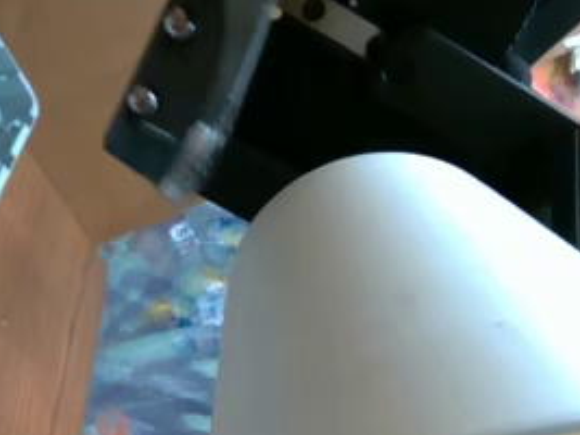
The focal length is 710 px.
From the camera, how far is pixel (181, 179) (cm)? 13.4 centimeters
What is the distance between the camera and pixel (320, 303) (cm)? 9.1 centimeters
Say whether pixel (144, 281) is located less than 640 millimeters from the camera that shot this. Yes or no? No
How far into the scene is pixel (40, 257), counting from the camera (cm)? 78.9 centimeters
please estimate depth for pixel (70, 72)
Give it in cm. 84.1 centimeters
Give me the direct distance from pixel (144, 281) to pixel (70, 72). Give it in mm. 331 millimeters
